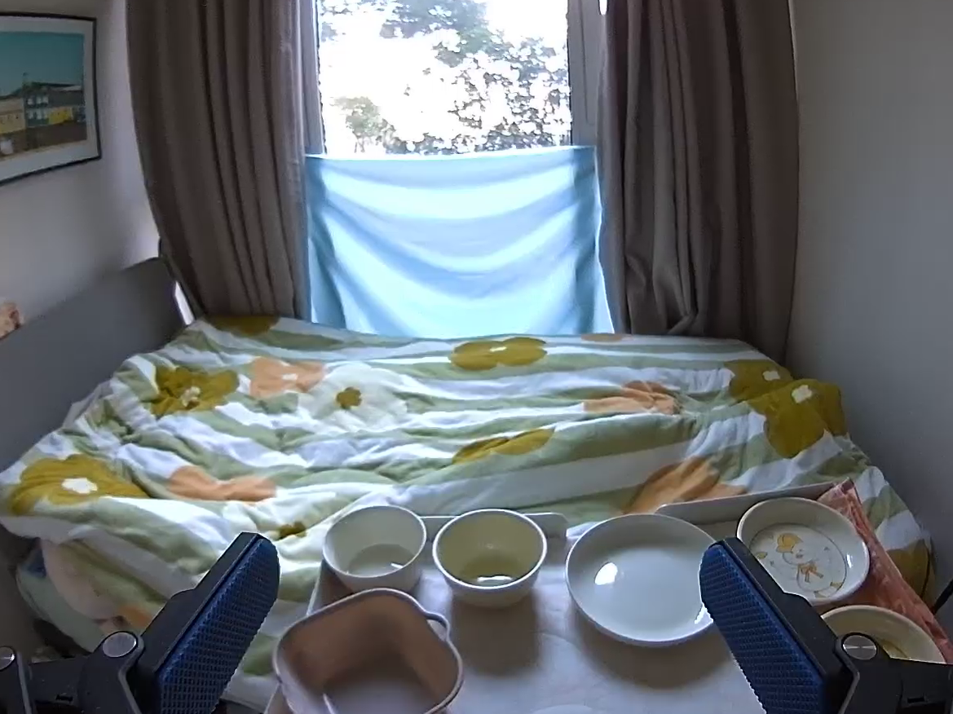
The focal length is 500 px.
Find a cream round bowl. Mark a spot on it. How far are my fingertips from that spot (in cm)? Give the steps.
Where the fingertips would meet: at (491, 527), depth ≈ 13.1 cm
Cream round bowl: at (490, 556), depth ≈ 52.3 cm
Forward = object depth − fingertip depth = 52.3 − 13.1 = 39.2 cm
Right of the fingertips ≈ -0.2 cm
Down from the fingertips ≈ 13.7 cm
Distance = √(forward² + right² + down²) = √(39.2² + (-0.2)² + 13.7²) = 41.5 cm
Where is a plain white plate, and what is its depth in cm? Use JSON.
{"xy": [643, 579], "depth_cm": 50.0}
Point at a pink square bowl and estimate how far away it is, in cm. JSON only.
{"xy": [368, 668], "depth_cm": 41.3}
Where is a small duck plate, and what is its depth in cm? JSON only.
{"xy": [806, 552], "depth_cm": 49.4}
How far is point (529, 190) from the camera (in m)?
1.543
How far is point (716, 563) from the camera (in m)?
0.098
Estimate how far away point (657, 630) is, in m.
0.440
